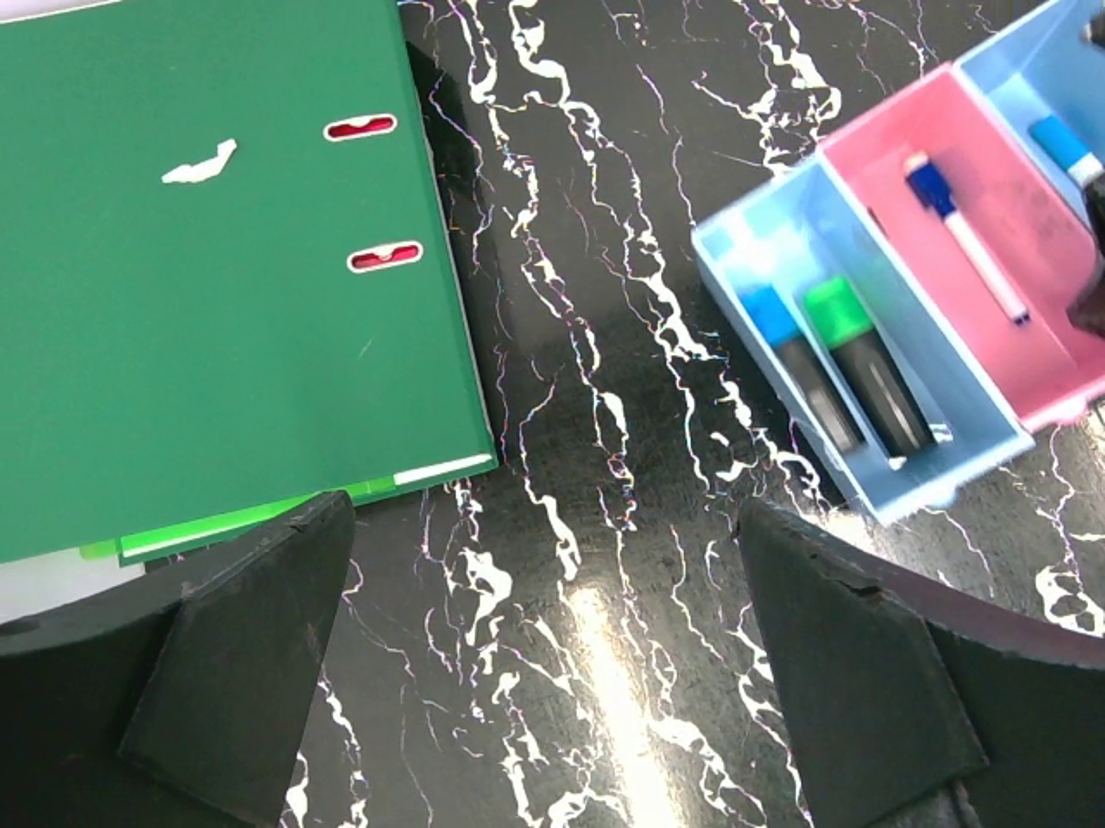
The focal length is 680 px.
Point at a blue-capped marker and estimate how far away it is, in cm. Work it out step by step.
Position in the image: (926, 180)
Endpoints: (910, 157), (1021, 323)
Apparent size = √((1021 − 910)² + (323 − 157)²) = 200 px
Actual size ≈ 11.1 cm
Distance from the camera = focal length × actual size / apparent size = 680 × 11.1 / 200 = 37.7 cm
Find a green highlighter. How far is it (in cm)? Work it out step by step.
Position in the image: (838, 314)
Endpoints: (820, 284), (916, 452)
Apparent size = √((916 − 820)² + (452 − 284)²) = 193 px
Actual size ≈ 10.3 cm
Distance from the camera = focal length × actual size / apparent size = 680 × 10.3 / 193 = 36.3 cm
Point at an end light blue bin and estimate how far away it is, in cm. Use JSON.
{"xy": [796, 233], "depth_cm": 38.8}
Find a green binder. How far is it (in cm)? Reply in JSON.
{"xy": [235, 344], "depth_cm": 35.5}
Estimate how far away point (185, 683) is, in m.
0.082
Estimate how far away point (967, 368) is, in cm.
30.7
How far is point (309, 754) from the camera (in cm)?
42.6
